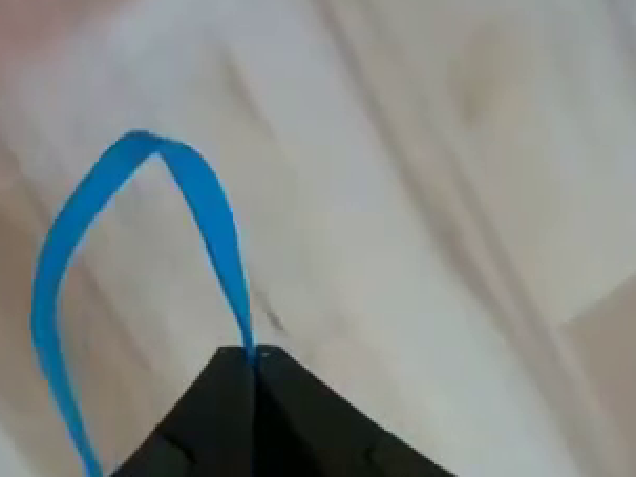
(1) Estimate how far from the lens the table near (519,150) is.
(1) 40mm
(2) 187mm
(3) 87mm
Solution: 2
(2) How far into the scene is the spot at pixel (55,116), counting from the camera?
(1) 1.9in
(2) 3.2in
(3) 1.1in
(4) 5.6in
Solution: 4
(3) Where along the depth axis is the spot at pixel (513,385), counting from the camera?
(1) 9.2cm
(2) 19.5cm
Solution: 2
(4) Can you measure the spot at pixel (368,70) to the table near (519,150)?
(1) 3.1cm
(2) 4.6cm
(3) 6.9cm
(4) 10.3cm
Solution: 2
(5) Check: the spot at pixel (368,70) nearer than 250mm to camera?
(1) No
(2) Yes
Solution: 2
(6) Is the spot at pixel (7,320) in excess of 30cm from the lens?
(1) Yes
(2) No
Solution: 2
